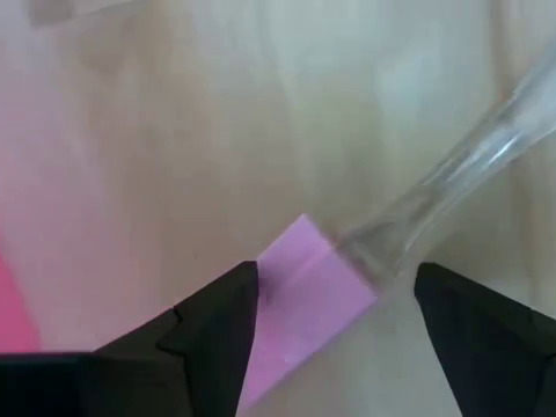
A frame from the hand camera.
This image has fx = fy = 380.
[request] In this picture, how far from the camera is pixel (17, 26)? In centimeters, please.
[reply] The estimated depth of pixel (17, 26) from the camera is 10.5 centimeters.
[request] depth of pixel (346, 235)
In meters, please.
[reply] Along the camera's viewing axis, pixel (346, 235) is 0.105 meters out.
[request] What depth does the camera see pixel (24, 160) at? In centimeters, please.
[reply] The distance between the lens and pixel (24, 160) is 11.2 centimeters.
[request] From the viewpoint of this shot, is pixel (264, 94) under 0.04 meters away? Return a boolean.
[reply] false
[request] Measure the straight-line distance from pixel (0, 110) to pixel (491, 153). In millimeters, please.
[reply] Pixel (0, 110) and pixel (491, 153) sit about 135 millimeters from each other.
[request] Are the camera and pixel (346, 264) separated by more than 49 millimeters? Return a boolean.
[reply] true
